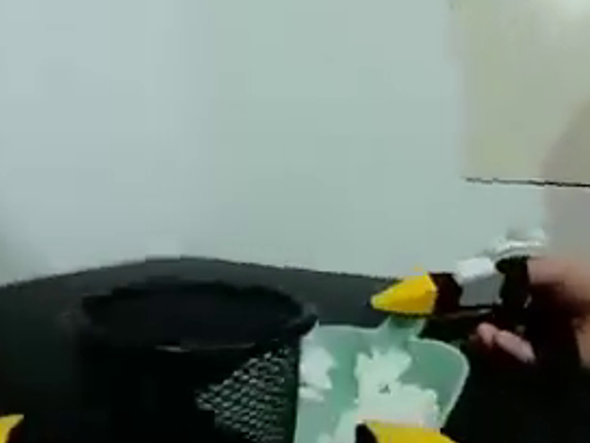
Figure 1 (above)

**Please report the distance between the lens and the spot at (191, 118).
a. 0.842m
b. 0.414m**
a

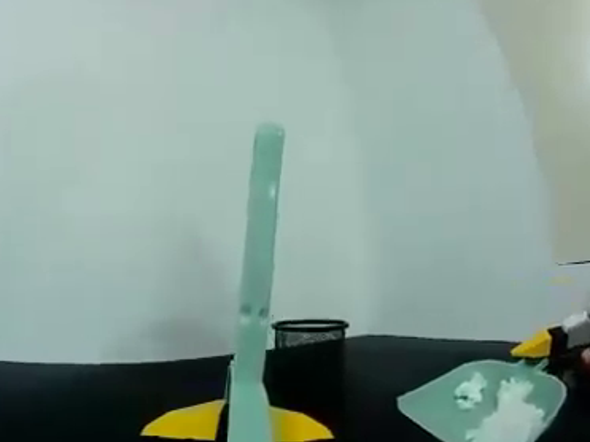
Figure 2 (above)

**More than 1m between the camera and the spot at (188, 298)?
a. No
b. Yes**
a

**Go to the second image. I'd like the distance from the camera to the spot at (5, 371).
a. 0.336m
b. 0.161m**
a

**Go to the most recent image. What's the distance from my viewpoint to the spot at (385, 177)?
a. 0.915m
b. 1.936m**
a

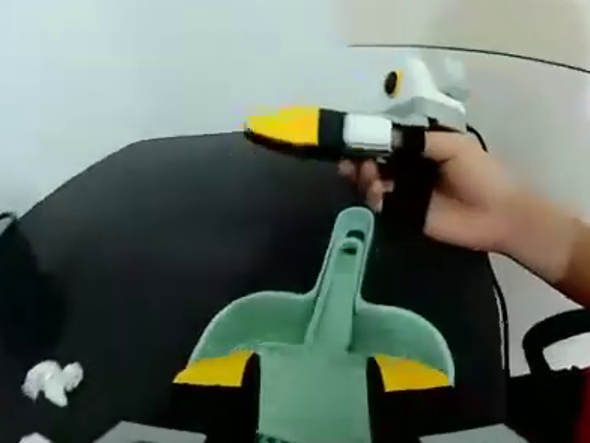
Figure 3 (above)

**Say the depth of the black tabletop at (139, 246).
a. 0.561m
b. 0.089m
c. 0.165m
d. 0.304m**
d

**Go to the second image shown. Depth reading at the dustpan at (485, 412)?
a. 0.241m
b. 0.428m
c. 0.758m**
a

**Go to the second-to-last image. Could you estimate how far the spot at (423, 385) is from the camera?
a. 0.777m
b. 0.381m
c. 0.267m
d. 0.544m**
b

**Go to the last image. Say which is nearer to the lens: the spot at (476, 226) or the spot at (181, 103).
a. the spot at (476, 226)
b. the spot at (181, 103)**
a

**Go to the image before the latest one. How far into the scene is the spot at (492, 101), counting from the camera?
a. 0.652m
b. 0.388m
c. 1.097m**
a

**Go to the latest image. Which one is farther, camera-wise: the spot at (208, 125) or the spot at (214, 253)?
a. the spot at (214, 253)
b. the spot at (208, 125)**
b

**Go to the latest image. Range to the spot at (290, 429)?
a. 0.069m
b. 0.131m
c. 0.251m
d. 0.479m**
b

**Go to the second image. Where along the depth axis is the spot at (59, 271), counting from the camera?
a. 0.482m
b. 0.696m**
a

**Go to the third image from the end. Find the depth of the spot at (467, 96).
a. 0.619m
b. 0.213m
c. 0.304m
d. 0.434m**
a

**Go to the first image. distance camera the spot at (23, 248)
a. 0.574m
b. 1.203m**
a

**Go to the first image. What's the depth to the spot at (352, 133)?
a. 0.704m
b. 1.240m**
a

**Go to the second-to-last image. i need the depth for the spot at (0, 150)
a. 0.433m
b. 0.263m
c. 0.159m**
a

